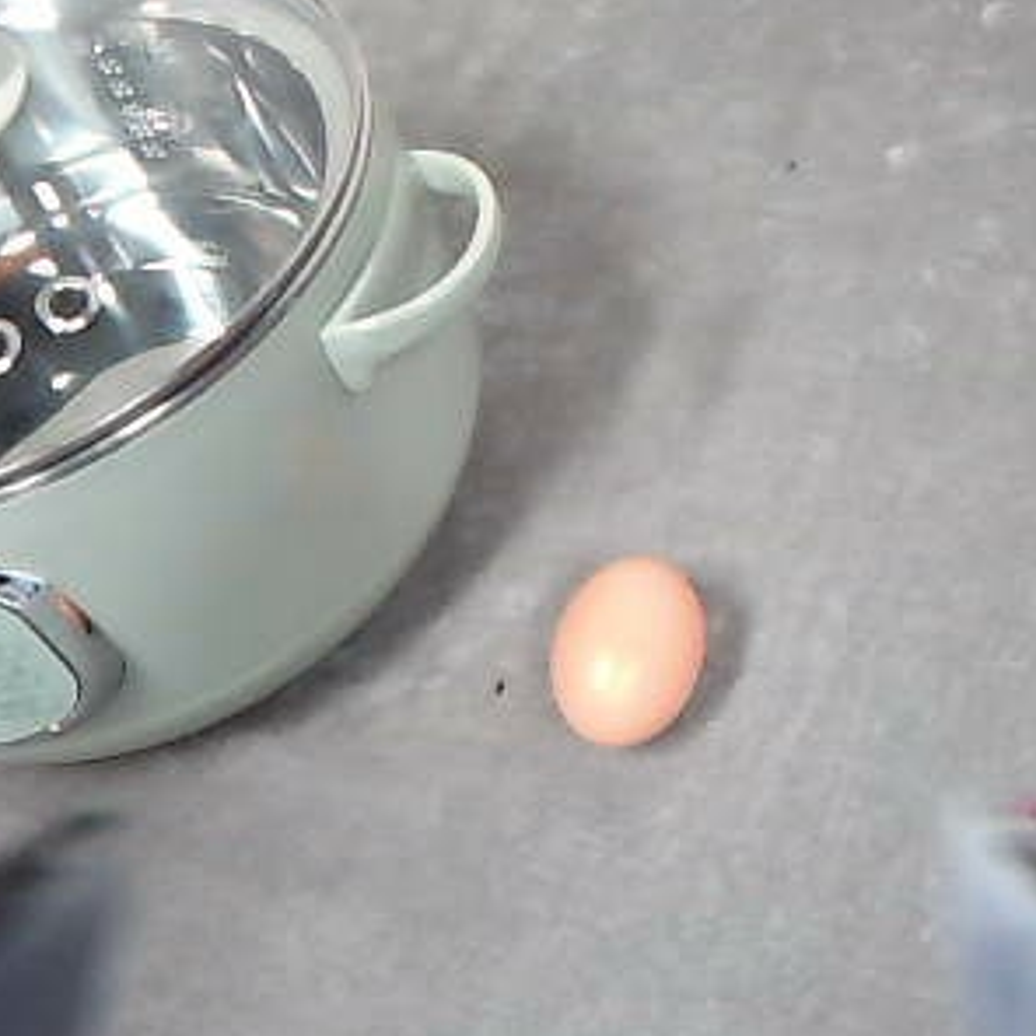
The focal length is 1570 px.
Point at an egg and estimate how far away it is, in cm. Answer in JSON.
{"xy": [628, 635], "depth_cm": 43.4}
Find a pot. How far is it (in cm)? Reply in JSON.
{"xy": [15, 355], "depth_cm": 52.8}
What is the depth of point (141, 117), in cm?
50.6
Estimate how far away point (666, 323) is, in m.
0.546
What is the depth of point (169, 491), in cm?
39.6
